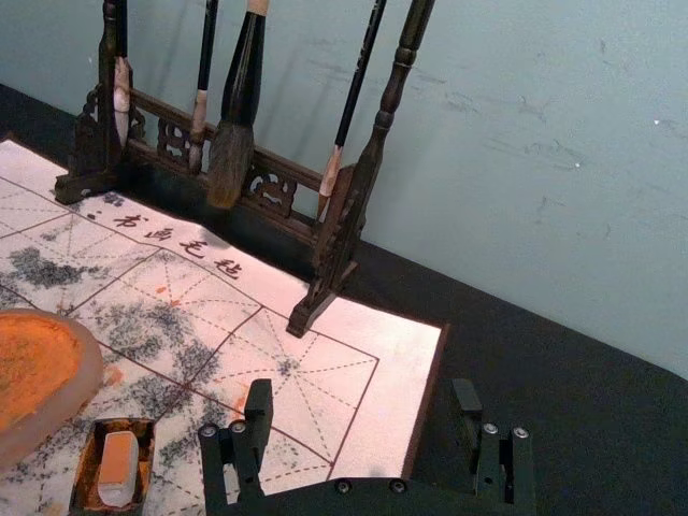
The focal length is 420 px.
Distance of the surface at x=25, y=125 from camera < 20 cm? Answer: no
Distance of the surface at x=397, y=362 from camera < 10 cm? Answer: no
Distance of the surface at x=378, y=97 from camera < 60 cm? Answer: yes
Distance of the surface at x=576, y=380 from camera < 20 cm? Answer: no
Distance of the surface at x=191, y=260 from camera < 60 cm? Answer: yes
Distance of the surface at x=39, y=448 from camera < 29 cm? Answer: yes
